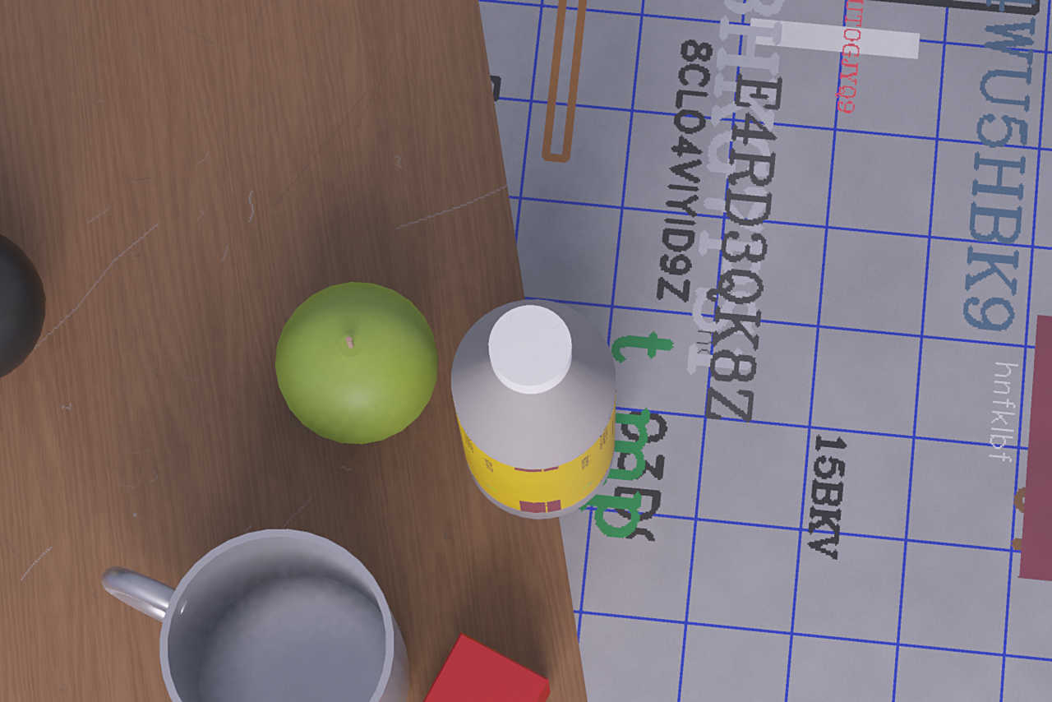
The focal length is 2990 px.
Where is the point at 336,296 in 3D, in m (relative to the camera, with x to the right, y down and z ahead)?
(-0.077, -0.022, 1.216)

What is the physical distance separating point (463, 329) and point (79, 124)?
190 mm

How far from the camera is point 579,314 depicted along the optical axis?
1137 millimetres

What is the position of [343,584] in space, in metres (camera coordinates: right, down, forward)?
(-0.076, 0.097, 1.239)

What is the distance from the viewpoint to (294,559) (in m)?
1.203

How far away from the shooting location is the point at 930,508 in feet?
4.084

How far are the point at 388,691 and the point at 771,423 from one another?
0.696 feet

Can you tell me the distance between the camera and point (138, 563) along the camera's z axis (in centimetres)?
124.7

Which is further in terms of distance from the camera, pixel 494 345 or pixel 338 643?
pixel 338 643

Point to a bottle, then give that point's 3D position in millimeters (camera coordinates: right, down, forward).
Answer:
(536, 407), at (4, 21, 1103)

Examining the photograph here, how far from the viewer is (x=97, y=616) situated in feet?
4.076

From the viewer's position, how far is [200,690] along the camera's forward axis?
4.036 feet

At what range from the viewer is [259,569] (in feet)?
3.973

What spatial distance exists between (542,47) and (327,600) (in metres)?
0.258

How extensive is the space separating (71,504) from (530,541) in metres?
0.193

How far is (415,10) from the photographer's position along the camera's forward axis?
130.1 centimetres

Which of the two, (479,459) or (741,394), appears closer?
(479,459)

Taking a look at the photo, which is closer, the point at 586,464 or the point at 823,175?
the point at 586,464
